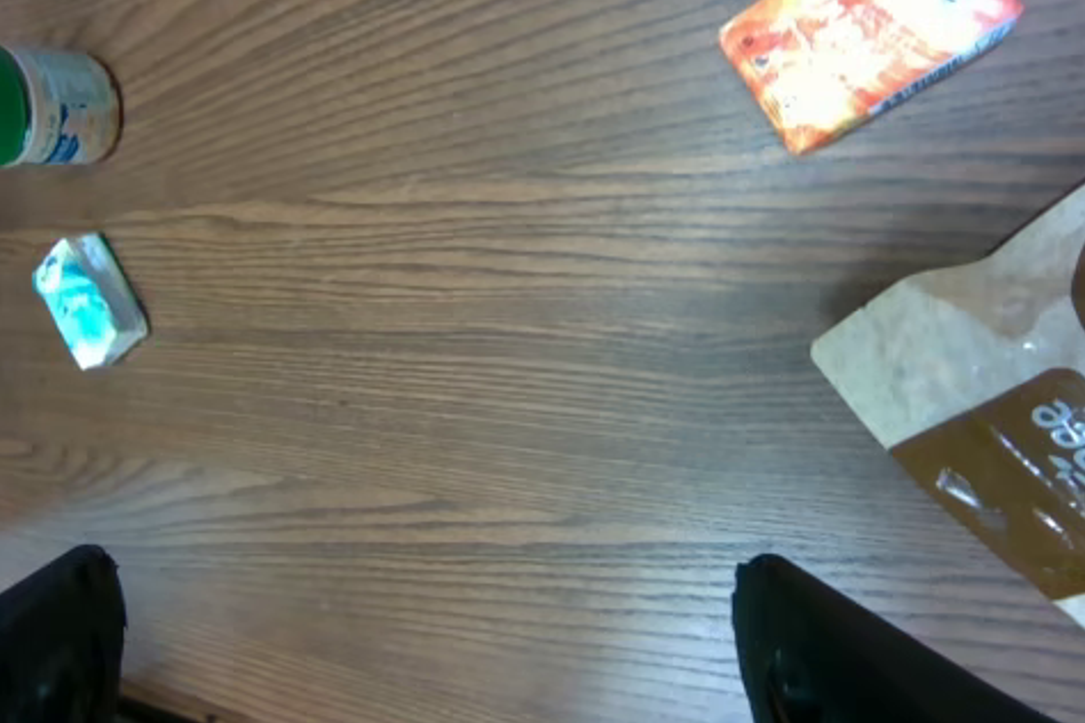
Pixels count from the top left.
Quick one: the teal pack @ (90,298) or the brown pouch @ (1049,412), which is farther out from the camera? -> The teal pack
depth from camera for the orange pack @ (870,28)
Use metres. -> 0.236 metres
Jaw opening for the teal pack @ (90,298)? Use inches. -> 2.0 inches
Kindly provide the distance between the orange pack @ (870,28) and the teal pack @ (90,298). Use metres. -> 0.422 metres
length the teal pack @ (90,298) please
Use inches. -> 3.2 inches
